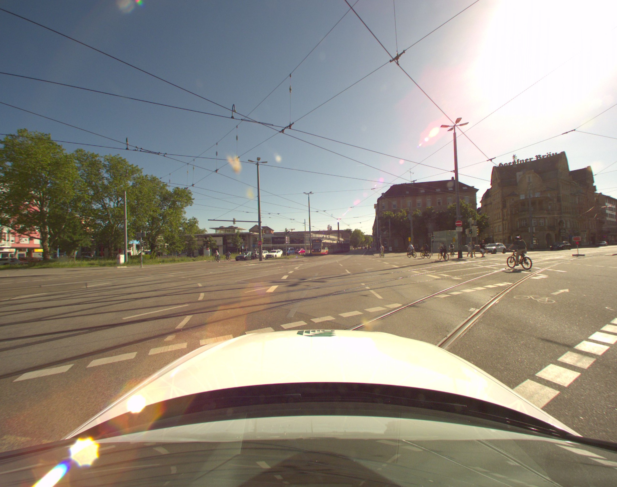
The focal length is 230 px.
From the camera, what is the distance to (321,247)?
153 ft

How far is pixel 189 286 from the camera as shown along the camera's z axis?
9916 millimetres

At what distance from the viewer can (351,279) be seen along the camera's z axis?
10.6m

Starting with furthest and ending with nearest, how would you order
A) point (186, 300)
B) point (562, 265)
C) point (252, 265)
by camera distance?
point (252, 265) > point (562, 265) > point (186, 300)

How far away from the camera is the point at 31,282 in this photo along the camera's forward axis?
13.3 meters

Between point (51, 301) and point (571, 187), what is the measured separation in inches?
4244

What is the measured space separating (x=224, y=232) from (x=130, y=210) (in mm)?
35877

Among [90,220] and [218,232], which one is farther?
[218,232]

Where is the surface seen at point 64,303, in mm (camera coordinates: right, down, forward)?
(-7859, 1910, 7310)

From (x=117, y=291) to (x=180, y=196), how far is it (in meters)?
51.7

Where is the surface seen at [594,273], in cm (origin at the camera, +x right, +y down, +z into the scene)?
(1264, 140, 1035)

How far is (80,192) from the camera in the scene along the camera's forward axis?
35844 mm

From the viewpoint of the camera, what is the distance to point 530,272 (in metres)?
11.1

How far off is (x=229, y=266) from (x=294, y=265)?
22.7 feet

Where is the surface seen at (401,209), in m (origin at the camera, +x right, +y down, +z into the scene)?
(22.26, -8.12, 57.65)

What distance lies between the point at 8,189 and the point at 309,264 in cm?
4590

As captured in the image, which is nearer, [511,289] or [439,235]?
[511,289]

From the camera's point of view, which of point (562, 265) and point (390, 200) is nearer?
point (562, 265)

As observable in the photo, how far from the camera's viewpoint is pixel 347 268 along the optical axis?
15.7 meters

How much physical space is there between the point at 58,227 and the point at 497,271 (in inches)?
2401

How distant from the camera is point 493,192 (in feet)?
261

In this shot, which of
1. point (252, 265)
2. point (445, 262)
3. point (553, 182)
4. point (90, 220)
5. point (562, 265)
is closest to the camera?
point (562, 265)

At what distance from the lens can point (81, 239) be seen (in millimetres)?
30062
